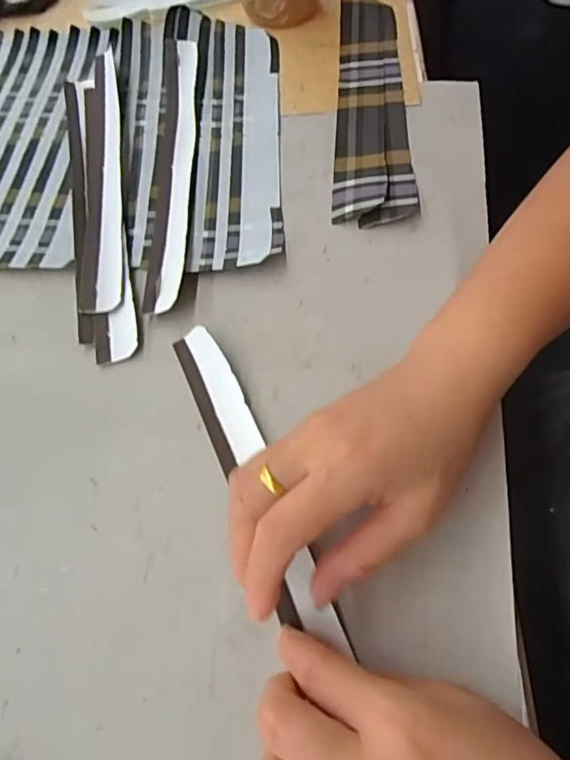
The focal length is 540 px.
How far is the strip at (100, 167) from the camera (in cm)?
39.5
